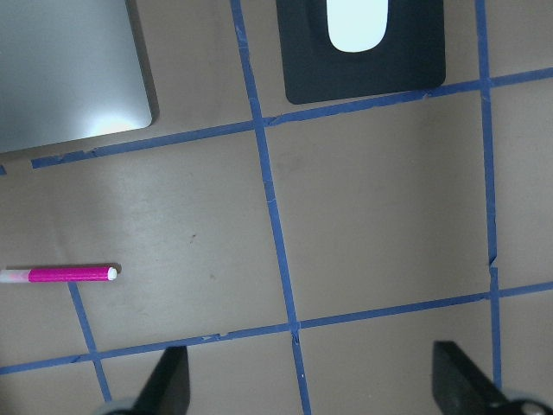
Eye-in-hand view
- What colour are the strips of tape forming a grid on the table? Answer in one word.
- Blue
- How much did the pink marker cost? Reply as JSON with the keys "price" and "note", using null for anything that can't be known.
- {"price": null, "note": "The photo doesn't show what the marker cost."}
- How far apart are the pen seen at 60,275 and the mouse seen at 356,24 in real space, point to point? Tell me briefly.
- My estimate is 41.3cm.
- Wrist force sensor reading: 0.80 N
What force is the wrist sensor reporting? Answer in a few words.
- 0.80 N
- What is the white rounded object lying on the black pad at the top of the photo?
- A computer mouse
